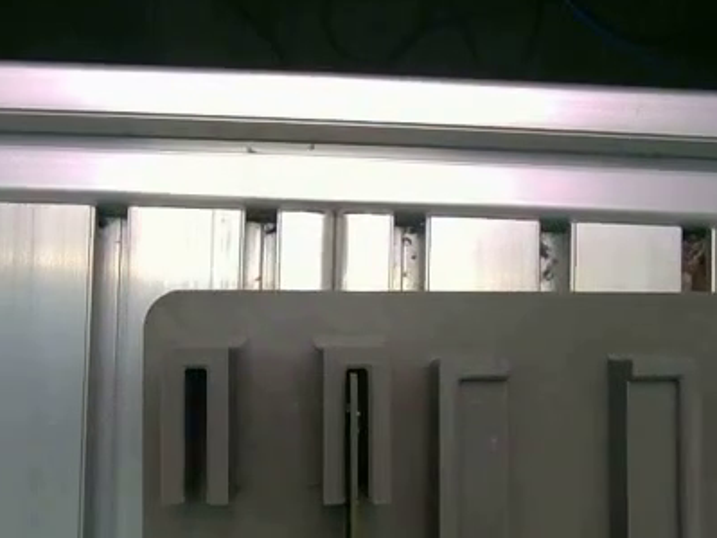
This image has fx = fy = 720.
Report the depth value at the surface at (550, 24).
About 1.106 m.

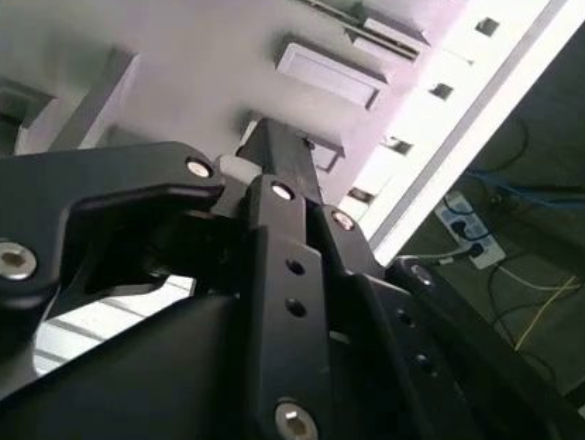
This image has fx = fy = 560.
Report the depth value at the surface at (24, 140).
About 0.268 m.

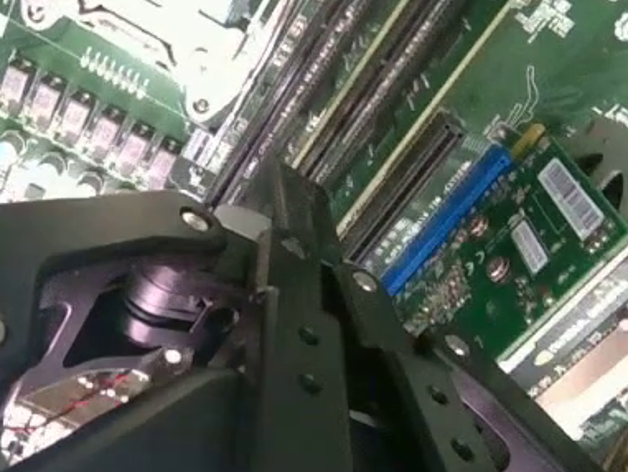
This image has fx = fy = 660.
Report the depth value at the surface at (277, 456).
About 0.071 m.

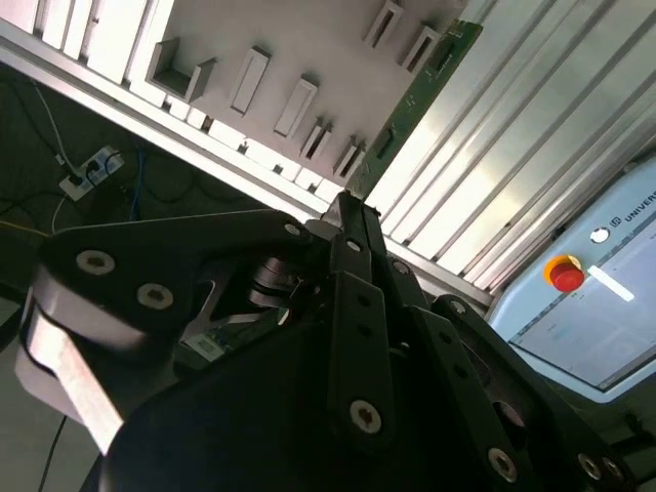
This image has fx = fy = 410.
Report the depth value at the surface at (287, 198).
About 0.429 m.

